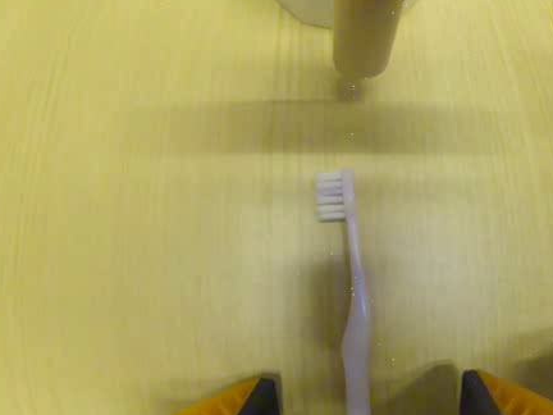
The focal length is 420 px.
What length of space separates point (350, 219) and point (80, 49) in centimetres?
18.6

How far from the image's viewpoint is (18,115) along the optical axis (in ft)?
0.649

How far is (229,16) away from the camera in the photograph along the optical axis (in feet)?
0.634

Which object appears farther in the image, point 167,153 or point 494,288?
point 167,153

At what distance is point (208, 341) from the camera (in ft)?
0.526

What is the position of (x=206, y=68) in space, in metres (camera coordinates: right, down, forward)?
(-0.036, -0.076, 0.187)

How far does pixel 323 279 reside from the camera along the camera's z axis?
0.160 meters

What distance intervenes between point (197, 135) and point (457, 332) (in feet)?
0.483

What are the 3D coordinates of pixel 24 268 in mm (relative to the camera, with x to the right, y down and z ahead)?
(-130, 33, 178)

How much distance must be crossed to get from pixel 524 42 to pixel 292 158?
143mm

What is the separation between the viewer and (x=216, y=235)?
16.9 centimetres

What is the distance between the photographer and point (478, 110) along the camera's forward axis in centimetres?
16.6

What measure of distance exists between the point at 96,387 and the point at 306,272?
0.389 ft

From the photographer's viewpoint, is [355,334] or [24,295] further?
[24,295]

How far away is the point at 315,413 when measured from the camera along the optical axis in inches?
5.86

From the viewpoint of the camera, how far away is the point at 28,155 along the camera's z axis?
191 millimetres

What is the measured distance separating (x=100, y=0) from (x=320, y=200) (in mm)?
200

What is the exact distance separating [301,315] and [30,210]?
147 millimetres

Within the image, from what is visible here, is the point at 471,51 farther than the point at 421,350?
Yes

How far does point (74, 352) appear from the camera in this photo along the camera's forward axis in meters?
0.167

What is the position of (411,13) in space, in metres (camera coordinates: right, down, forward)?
(0.065, -0.116, 0.183)
